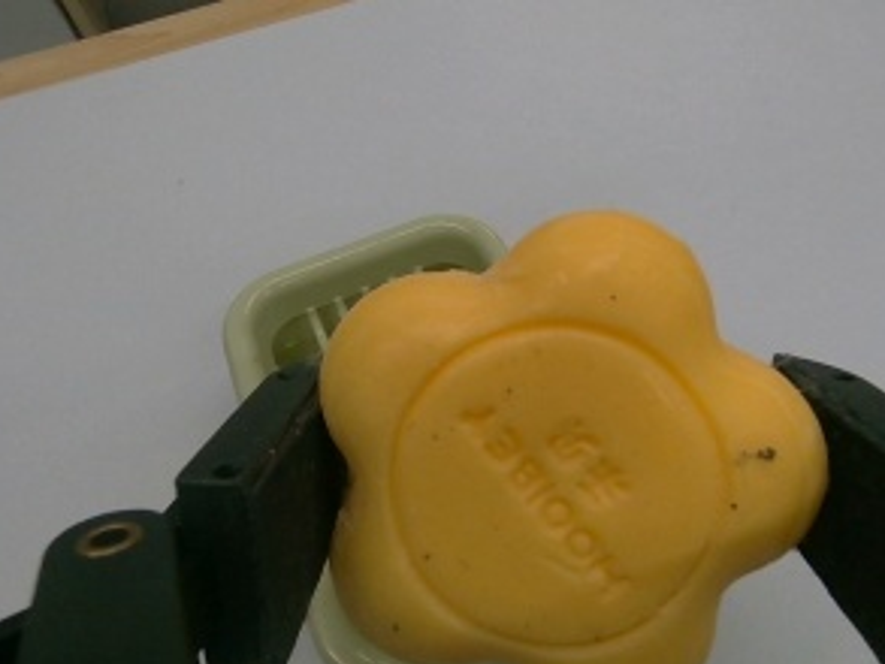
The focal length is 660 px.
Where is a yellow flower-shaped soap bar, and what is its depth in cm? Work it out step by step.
Pixel: (581, 448)
Opposite edges: (355, 623), (721, 342)
Apparent span = sqrt((721 - 355)^2 + (623 - 342)^2) = 461 px
Physical span: about 5.3 cm
Distance = focal length * physical span / apparent span = 660 * 5.3 / 461 = 7.6 cm
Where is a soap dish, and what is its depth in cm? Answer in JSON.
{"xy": [288, 309], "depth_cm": 19.4}
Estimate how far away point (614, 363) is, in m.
0.071
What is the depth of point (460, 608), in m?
0.073
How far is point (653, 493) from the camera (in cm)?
7.1
